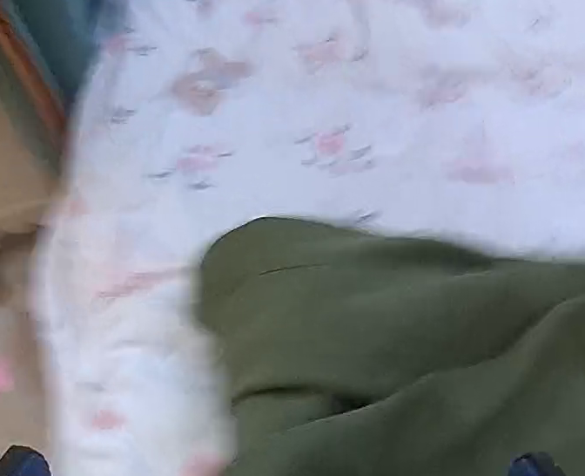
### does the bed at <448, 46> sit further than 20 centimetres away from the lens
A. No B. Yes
B

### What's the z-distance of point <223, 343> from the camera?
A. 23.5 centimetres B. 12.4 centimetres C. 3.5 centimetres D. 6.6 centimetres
A

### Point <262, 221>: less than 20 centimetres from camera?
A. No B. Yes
A

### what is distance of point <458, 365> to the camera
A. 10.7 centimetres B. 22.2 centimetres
B

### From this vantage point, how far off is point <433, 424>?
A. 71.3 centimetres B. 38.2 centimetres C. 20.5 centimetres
C

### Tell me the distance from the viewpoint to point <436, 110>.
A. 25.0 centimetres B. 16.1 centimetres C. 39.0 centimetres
C

